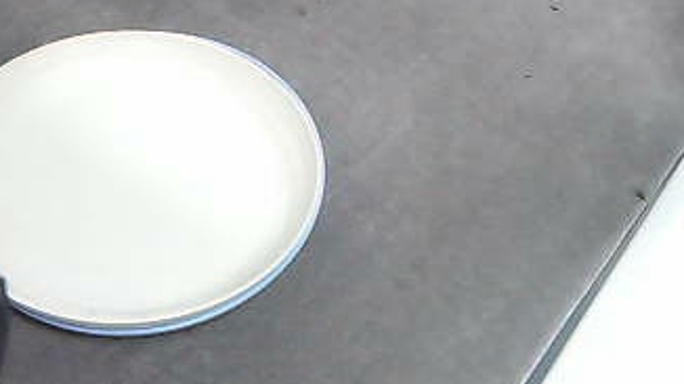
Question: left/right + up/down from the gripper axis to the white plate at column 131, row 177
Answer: Left by 0.134 meters and down by 0.180 meters

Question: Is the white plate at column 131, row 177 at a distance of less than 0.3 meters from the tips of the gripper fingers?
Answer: No

